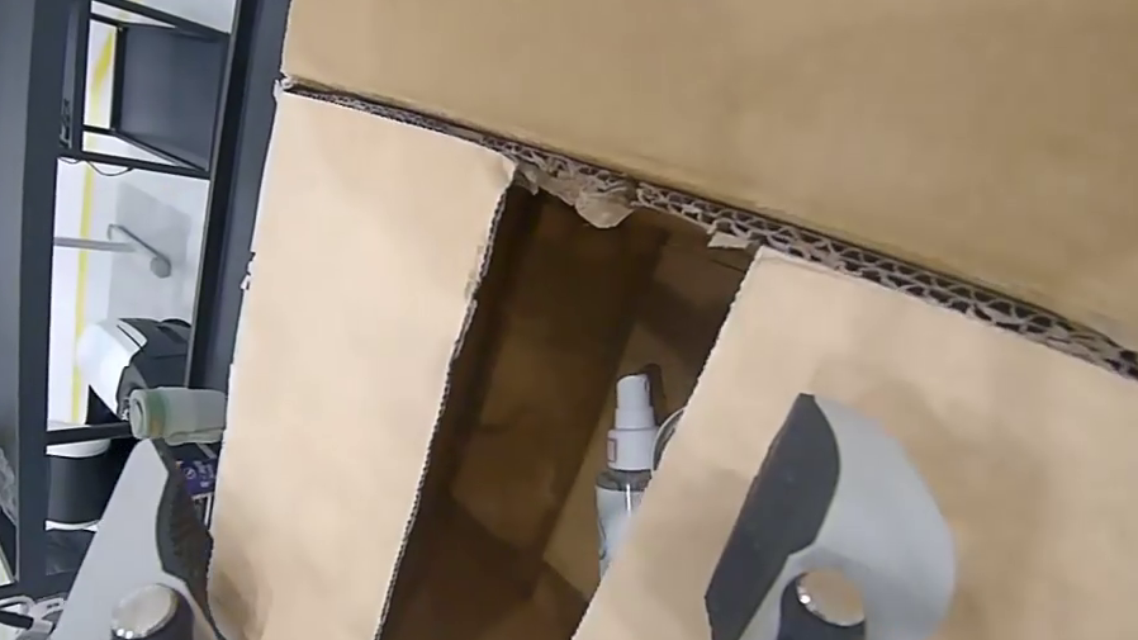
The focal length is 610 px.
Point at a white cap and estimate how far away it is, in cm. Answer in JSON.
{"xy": [635, 412], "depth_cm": 28.0}
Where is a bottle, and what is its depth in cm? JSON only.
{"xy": [617, 491], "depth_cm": 27.5}
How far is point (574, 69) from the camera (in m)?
0.132
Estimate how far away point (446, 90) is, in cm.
16.0
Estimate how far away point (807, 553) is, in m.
0.078
